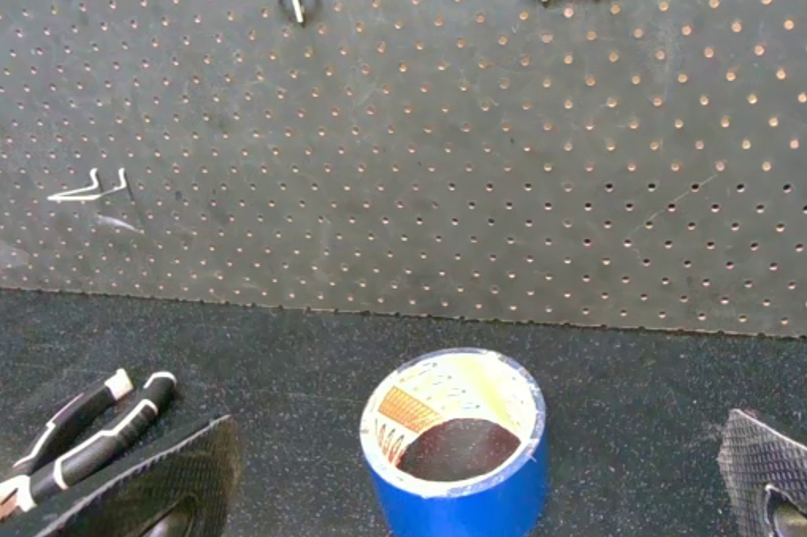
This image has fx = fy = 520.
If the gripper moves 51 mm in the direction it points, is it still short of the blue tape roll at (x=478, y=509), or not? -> Yes.
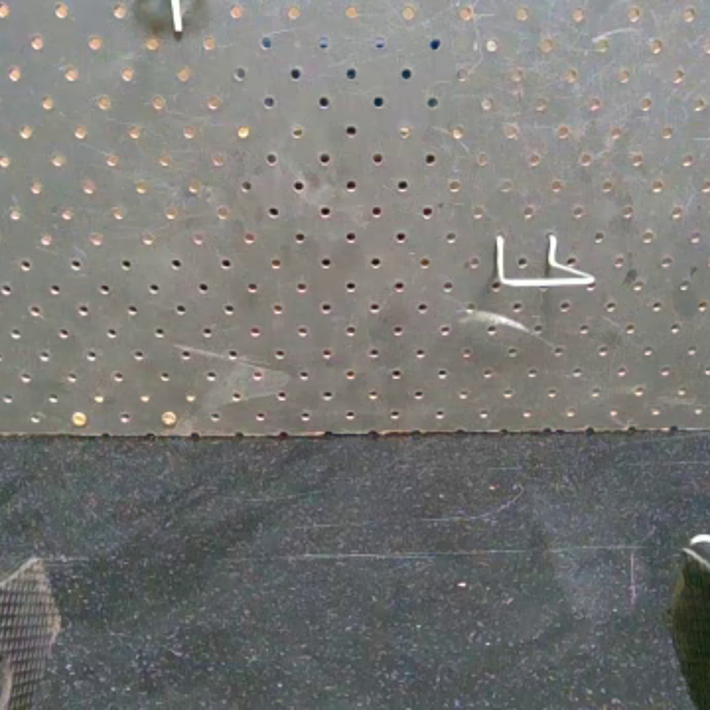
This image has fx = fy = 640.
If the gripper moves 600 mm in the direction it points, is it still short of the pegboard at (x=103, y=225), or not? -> No.
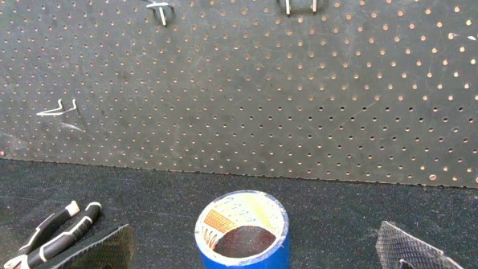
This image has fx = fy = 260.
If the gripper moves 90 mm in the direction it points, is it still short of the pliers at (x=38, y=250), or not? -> Yes.
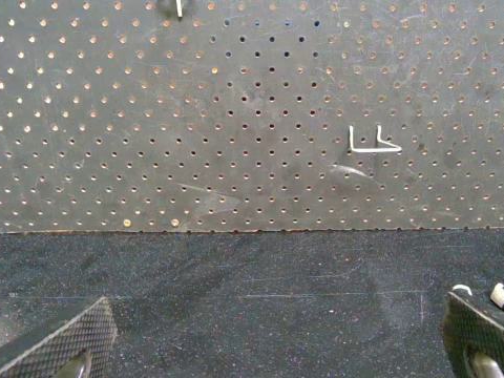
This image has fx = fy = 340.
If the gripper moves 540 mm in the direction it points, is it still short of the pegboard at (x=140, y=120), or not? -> No.
